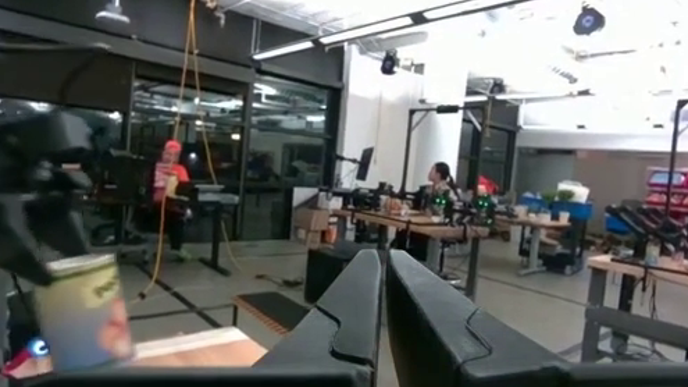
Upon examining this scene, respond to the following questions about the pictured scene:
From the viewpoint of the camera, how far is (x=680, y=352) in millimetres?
2349

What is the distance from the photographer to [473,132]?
492.0cm

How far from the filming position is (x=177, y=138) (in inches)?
184.84

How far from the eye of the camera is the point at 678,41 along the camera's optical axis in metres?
4.11

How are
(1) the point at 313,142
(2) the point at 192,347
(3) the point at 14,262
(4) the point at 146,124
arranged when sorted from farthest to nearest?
(1) the point at 313,142
(4) the point at 146,124
(2) the point at 192,347
(3) the point at 14,262

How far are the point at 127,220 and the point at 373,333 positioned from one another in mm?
4782

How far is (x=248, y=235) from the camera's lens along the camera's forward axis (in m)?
5.20

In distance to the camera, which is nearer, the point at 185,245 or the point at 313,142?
the point at 185,245

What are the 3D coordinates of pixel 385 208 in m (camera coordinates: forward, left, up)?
(3.858, -0.356, -0.125)

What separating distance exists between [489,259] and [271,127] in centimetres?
302.3

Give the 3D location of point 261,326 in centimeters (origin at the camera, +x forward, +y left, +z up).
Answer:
(317.6, 57.8, -93.7)

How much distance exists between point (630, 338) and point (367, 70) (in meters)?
3.75

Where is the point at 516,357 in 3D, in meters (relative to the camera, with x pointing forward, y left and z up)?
(0.060, -0.023, -0.022)

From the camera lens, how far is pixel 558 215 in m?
4.81

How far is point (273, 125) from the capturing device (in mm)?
5256

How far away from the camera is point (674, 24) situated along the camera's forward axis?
3.90 m

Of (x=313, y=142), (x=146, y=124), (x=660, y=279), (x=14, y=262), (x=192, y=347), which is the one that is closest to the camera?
(x=14, y=262)

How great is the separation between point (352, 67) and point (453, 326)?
535.9cm

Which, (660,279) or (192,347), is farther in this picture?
(660,279)

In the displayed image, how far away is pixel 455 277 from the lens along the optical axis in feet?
13.05

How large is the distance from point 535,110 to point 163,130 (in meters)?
3.96

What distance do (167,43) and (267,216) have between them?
2119 mm
